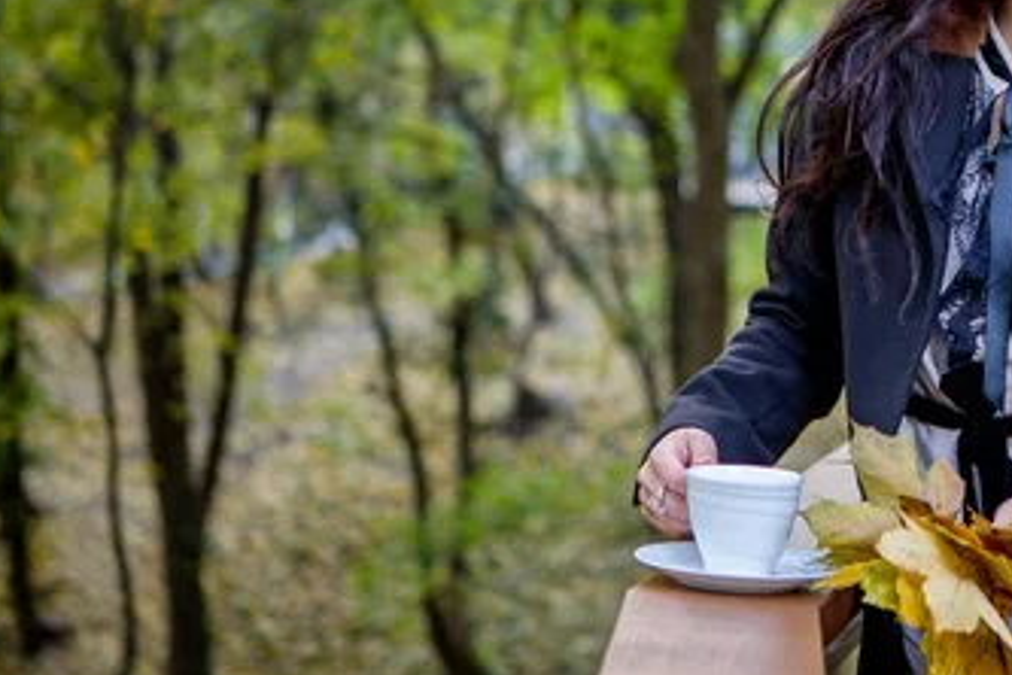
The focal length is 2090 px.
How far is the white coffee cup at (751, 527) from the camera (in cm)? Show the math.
Endpoints: (687, 506), (799, 506)
Real size ≈ 10.8 cm
Size in the image = 799 − 687 = 112 px
Distance from the camera = focal length × real size / size in the image = 2090 × 10.8 / 112 = 201.5 cm
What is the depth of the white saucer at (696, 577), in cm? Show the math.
Endpoints: (635, 562), (828, 576)
Real size ≈ 18.9 cm
Size in the image = √((828 − 635)² + (576 − 562)²) = 194 px
Distance from the camera = focal length × real size / size in the image = 2090 × 18.9 / 194 = 203.6 cm
